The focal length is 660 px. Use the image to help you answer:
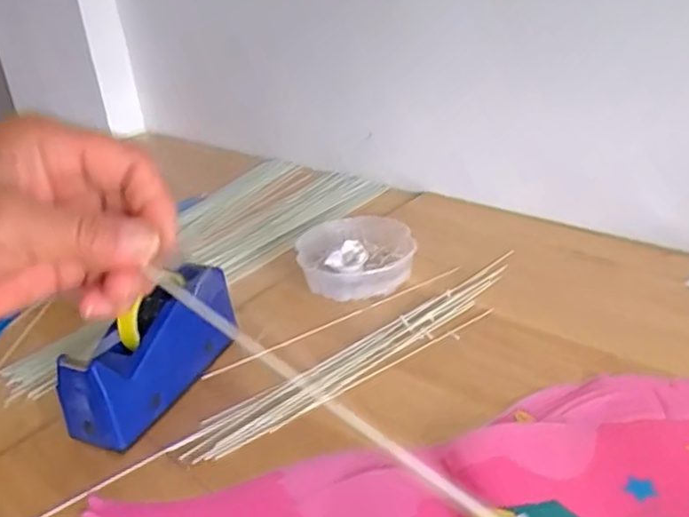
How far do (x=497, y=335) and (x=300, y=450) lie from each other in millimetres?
264

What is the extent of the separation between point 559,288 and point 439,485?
1.991 ft

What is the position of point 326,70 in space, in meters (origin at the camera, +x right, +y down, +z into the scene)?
(-0.030, -0.308, 1.083)

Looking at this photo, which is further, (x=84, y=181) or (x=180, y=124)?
(x=180, y=124)

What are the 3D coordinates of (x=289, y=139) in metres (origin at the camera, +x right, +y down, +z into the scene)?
(-0.108, -0.232, 1.287)

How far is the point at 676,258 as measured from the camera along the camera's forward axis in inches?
33.67

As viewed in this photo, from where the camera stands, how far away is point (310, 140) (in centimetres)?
130.3

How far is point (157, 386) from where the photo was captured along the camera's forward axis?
0.657 meters

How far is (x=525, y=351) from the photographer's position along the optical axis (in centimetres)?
70.8

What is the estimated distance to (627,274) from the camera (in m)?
0.804

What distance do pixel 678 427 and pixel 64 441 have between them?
0.574 meters

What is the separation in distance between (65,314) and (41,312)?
3.2cm

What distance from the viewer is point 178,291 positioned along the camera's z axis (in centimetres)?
69.6

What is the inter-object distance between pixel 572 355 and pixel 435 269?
224mm

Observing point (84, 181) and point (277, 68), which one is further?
point (277, 68)

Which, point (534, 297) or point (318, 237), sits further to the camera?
point (318, 237)

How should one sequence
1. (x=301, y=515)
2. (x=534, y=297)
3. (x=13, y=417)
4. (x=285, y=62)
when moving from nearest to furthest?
(x=301, y=515) < (x=13, y=417) < (x=534, y=297) < (x=285, y=62)

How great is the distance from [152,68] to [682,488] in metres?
0.787

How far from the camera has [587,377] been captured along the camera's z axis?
2.168ft

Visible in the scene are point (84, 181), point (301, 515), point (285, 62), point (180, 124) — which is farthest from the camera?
point (180, 124)

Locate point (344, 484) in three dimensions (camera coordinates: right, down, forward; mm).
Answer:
(1, 197, 575)

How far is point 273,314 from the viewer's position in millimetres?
824

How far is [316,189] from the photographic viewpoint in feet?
3.838
